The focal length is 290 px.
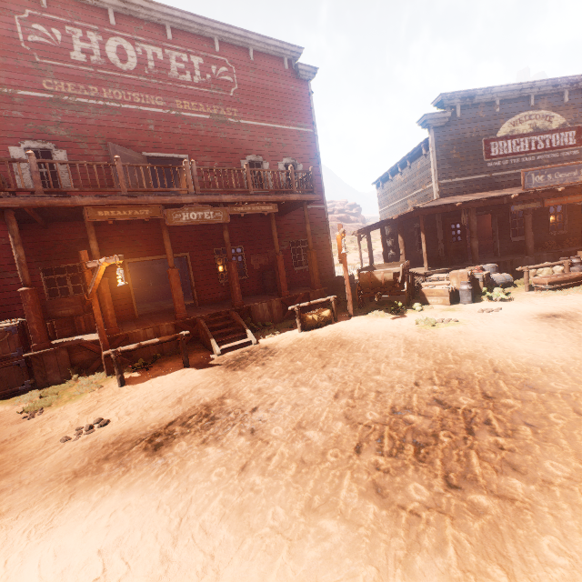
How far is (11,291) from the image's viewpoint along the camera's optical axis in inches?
372

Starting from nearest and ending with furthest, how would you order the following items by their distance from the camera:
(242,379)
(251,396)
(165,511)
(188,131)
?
1. (165,511)
2. (251,396)
3. (242,379)
4. (188,131)

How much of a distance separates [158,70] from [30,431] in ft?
42.8

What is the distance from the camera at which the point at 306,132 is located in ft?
50.5

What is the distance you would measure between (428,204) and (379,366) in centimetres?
951

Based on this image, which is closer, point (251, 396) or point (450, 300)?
point (251, 396)

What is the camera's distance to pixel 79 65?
10297mm

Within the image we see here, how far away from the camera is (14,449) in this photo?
474 cm

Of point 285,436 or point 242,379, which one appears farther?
point 242,379

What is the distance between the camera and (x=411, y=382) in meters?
5.06

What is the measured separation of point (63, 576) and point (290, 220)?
1402 cm

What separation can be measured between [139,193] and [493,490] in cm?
1236

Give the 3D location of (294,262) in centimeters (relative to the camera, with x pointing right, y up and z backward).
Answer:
(17, 151, -1533)

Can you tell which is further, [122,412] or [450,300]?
[450,300]

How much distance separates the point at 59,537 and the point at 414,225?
711 inches

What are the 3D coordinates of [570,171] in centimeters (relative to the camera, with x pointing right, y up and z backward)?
(1191, 509, -1240)

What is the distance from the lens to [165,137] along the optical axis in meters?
11.8

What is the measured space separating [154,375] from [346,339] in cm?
515

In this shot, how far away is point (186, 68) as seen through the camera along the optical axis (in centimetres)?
1220

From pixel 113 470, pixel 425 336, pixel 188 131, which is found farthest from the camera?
pixel 188 131

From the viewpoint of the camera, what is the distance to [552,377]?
4543 mm

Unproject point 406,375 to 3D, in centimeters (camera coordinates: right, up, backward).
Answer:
(214, -155, -538)

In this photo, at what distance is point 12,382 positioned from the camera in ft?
24.7
